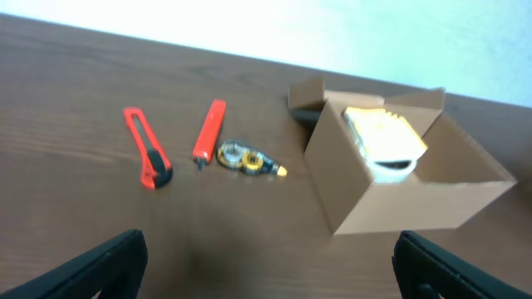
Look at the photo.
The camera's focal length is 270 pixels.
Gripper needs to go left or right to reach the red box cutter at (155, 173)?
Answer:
Left.
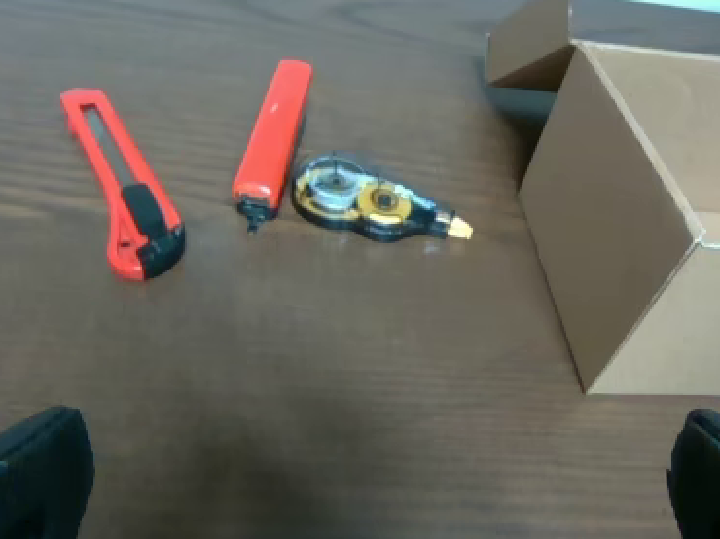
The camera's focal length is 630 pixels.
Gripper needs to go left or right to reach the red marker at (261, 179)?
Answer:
Left.
